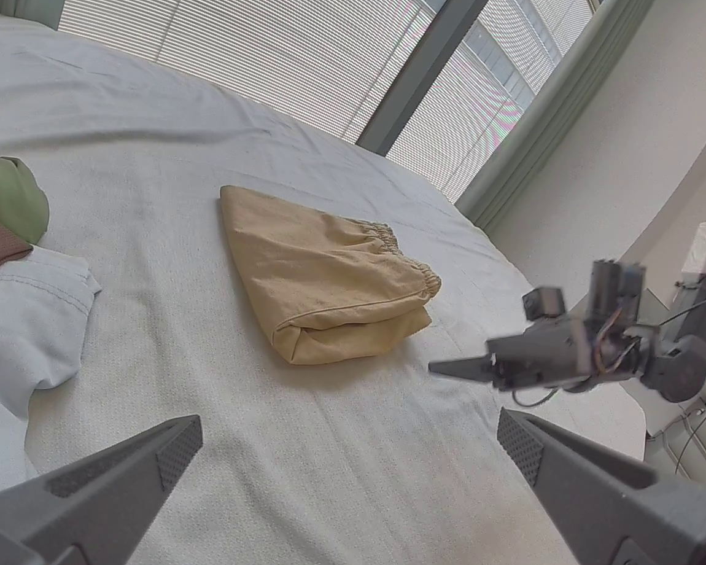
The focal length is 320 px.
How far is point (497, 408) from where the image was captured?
397 millimetres

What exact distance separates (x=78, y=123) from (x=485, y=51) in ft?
5.41

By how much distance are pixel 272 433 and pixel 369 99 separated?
55.28 inches

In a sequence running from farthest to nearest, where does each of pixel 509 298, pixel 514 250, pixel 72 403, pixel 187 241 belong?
pixel 514 250, pixel 509 298, pixel 187 241, pixel 72 403

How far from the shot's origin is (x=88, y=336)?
185 mm

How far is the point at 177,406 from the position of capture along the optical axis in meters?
0.19

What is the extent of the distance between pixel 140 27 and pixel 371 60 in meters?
0.90

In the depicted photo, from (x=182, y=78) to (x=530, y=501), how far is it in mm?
1163

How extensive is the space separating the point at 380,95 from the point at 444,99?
1.088ft

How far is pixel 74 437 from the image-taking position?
138 millimetres

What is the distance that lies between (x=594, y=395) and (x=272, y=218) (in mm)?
813

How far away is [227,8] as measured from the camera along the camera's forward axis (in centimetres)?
79.8

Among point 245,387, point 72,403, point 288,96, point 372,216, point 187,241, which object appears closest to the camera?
point 72,403

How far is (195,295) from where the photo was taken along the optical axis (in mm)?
270

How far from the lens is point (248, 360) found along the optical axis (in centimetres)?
25.6

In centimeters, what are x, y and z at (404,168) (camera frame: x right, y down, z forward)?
(25.4, -54.8, 147.5)

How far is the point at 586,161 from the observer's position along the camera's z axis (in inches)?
63.61

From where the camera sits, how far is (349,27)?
1.02 metres

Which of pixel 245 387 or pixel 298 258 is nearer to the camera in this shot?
pixel 245 387

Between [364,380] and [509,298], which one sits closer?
[364,380]

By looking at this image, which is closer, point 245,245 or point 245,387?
point 245,387

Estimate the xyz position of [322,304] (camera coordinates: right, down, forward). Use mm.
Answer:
(-28, 21, 295)

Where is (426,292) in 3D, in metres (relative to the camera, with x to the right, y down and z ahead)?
(0.090, 0.012, 0.386)
